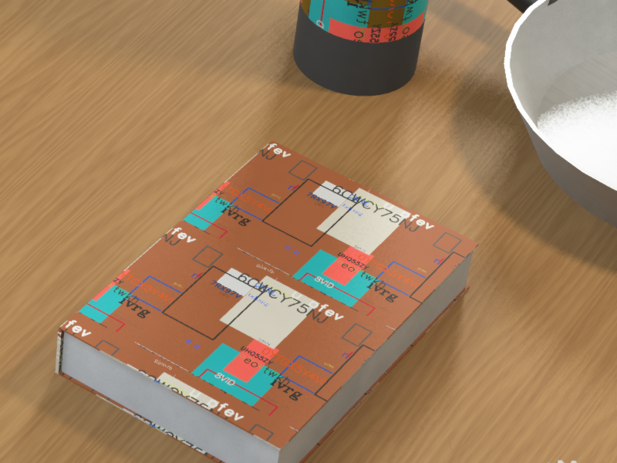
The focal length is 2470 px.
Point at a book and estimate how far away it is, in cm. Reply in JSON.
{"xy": [266, 311], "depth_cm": 127.8}
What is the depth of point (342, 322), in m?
1.278
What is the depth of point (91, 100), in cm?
144.5
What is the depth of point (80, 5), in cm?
151.4
